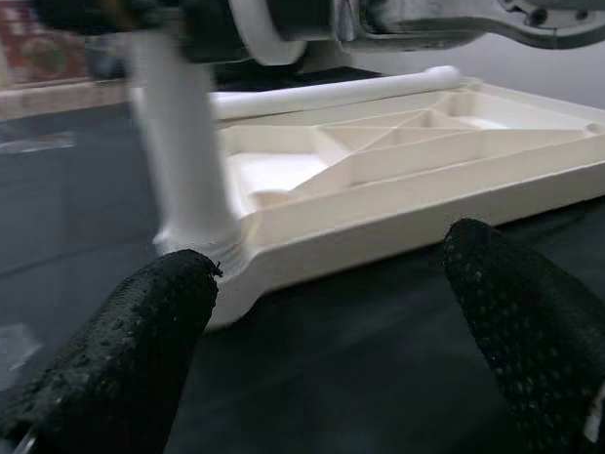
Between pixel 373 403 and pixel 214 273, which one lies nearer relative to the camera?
pixel 214 273

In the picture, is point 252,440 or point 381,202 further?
point 381,202

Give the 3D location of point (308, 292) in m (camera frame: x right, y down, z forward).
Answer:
(0.004, 0.045, 0.275)

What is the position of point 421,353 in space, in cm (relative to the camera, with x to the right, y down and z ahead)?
(6.8, 7.3, 22.7)

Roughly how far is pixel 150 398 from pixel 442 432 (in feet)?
0.552

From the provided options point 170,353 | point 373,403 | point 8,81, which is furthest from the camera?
point 8,81

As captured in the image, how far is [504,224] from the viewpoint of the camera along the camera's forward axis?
0.303 meters

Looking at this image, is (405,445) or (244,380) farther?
(244,380)

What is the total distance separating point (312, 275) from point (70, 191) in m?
0.326

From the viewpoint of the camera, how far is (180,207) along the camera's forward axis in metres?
0.186

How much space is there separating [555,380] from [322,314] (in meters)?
0.198

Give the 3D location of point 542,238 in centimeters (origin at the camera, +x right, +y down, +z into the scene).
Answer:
(18.1, 0.9, 29.5)

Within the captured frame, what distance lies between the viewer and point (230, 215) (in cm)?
19.8

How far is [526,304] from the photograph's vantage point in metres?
0.070

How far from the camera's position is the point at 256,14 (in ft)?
0.477

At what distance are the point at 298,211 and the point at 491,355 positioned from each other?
0.155 meters

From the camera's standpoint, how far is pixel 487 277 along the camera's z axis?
0.262 feet

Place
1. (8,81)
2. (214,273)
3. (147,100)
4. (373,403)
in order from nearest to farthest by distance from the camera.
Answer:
(214,273), (147,100), (373,403), (8,81)

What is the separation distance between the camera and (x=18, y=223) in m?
0.382

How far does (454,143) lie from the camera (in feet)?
1.240

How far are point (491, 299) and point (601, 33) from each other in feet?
0.404

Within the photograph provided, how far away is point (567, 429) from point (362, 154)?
0.971ft

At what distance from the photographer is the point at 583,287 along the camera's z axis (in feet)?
0.222
